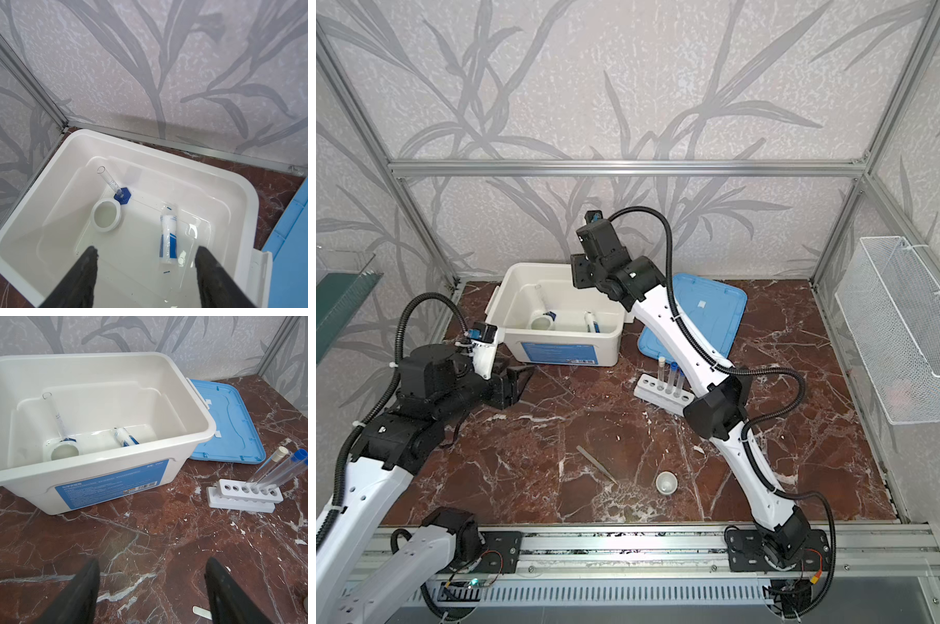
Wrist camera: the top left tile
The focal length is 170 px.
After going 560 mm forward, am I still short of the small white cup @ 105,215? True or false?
False
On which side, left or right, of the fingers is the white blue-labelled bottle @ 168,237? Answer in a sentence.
The white blue-labelled bottle @ 168,237 lies to the gripper's right.
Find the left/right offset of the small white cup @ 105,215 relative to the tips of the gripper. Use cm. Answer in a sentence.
To be in line with the small white cup @ 105,215, the fingertips should slide 8.3 cm left.
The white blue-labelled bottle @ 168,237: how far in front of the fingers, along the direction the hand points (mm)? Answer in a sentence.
Ignoring sideways offset, the white blue-labelled bottle @ 168,237 is ahead of the fingertips along the gripper's pointing direction by 172 mm.
